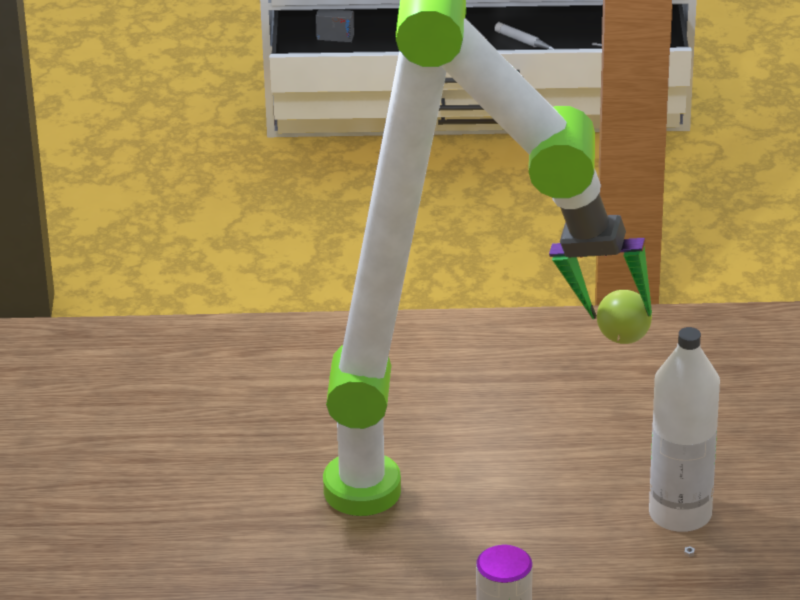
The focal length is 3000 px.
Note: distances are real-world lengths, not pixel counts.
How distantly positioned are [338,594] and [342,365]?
1.018 ft

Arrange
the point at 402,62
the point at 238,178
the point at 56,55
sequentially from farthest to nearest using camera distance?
the point at 56,55, the point at 238,178, the point at 402,62

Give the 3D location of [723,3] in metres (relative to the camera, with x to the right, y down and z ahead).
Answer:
(0.702, -0.644, 6.508)

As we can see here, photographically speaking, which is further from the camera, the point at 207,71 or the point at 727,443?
the point at 207,71

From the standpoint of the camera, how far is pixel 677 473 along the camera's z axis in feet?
13.43

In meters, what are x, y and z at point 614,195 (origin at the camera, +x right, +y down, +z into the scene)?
(0.390, -0.190, 5.443)

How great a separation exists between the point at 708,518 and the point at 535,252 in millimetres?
1669

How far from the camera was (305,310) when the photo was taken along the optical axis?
5640mm

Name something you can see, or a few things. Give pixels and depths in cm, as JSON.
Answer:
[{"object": "bottle", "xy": [684, 437], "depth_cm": 405.3}]

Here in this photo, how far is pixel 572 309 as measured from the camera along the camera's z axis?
456.8cm

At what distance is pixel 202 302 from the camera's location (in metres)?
5.67

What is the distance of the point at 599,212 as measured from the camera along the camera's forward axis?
3.88m

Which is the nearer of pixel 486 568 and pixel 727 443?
pixel 486 568

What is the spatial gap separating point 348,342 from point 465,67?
19.00 inches

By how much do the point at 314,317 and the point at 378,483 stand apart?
1.469 ft

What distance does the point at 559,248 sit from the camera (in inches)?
155.68

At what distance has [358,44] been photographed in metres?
5.98

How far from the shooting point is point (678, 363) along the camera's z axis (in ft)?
13.16
